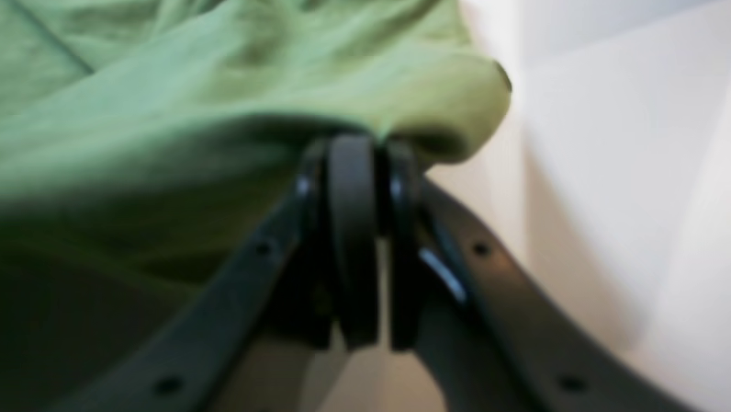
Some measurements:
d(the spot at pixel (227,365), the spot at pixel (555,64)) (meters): 0.311
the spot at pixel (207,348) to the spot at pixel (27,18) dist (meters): 0.305
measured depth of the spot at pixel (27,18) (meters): 0.286
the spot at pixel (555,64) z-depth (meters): 0.318
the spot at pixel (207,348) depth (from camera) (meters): 0.064
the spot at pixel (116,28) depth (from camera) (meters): 0.278
